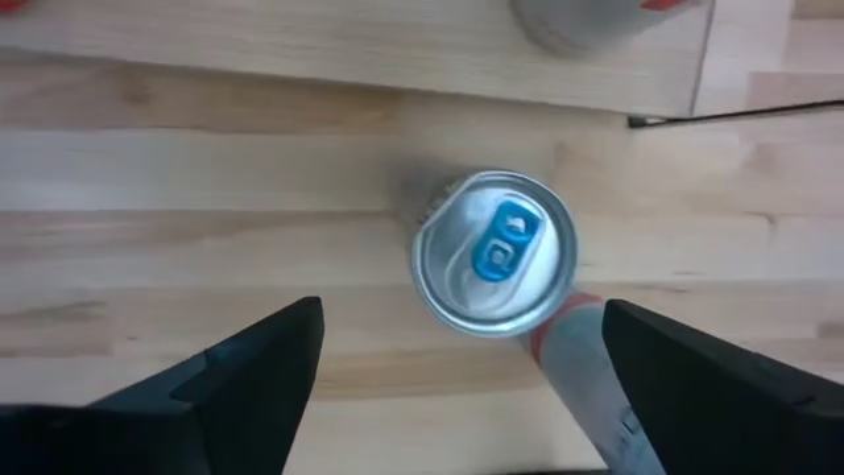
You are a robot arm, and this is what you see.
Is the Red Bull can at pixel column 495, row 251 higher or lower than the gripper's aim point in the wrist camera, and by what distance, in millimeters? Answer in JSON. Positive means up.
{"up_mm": 8}
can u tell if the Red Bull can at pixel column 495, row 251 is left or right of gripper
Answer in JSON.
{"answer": "right"}
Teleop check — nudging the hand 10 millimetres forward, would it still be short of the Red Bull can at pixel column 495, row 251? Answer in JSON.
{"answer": true}
